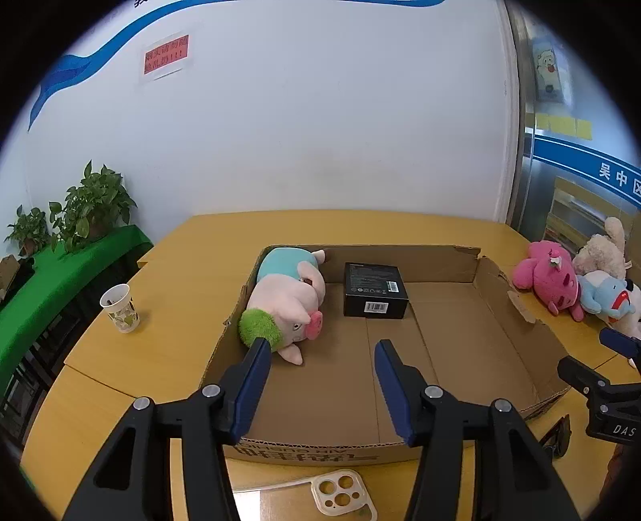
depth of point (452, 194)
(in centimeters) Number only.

84.5

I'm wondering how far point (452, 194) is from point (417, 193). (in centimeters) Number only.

15.7

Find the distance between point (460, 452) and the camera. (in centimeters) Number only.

4.7

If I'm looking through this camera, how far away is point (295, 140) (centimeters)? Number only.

76.5

